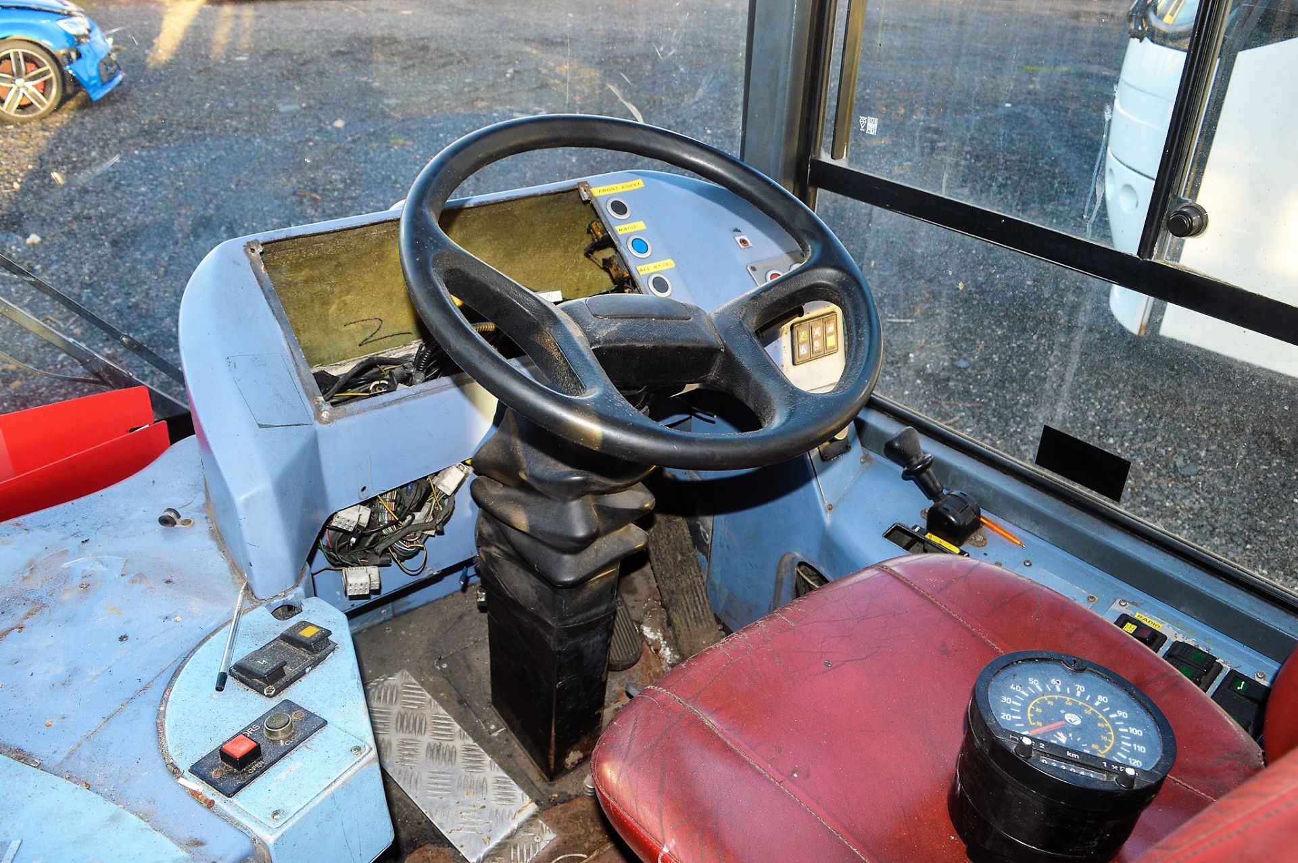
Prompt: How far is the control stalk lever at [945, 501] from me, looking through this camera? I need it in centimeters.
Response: 149.9 cm

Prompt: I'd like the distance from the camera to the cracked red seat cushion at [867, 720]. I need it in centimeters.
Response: 110.6 cm

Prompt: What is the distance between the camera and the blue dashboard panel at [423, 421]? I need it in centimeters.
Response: 130.9 cm

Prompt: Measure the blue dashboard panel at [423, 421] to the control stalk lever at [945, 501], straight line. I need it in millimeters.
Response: 585 mm

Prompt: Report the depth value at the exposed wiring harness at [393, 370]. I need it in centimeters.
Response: 141.2 cm

